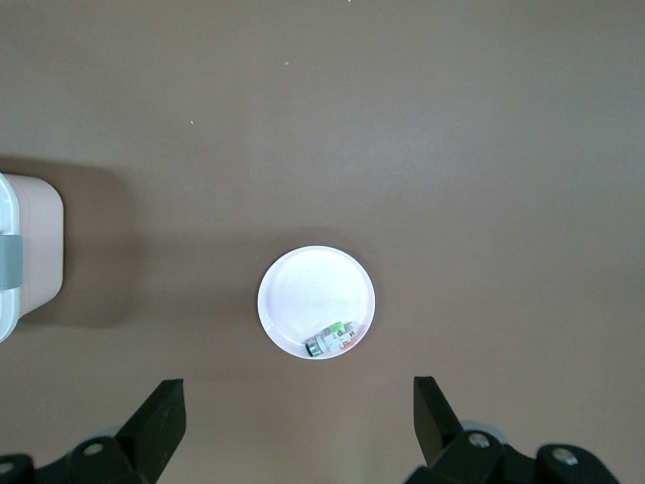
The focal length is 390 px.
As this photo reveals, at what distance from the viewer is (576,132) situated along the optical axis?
0.603 metres

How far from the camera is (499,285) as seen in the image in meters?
0.635

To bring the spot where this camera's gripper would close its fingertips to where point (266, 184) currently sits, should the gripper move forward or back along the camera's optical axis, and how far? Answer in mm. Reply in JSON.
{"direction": "forward", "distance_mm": 440}

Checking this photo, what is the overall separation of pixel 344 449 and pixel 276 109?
57.3 cm

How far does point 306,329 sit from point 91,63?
0.519 meters

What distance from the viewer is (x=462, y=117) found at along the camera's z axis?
0.596 meters

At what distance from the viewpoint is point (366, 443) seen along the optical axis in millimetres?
668

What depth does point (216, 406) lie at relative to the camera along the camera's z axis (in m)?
0.652

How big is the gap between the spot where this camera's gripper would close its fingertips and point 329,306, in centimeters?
46.9

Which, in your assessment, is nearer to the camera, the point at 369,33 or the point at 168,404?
the point at 168,404

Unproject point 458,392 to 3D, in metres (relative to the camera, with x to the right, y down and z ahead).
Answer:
(0.226, 0.253, 0.659)

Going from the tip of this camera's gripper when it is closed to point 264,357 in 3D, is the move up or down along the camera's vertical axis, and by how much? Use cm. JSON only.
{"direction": "down", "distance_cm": 12.8}

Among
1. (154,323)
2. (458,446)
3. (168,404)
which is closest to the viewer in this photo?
(458,446)

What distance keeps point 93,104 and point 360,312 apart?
518mm

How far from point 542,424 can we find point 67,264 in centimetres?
83.7

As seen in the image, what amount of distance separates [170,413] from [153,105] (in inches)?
21.99

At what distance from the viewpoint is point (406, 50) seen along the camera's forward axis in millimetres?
580

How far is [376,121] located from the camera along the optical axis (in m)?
0.594

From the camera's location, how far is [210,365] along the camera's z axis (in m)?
0.641

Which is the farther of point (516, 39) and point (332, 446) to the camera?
point (332, 446)

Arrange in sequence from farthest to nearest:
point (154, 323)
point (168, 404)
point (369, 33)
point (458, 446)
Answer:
point (154, 323), point (369, 33), point (168, 404), point (458, 446)

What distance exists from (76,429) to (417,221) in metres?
0.665

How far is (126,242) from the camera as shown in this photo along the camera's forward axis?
2.000 feet

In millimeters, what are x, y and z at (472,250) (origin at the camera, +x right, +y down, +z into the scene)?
(237, 11, 625)

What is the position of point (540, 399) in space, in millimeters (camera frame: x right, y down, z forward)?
(371, 269, 665)

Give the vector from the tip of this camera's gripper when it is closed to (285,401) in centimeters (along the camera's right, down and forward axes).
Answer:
(-5.5, 20.6, 49.0)

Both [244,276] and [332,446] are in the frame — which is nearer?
[244,276]
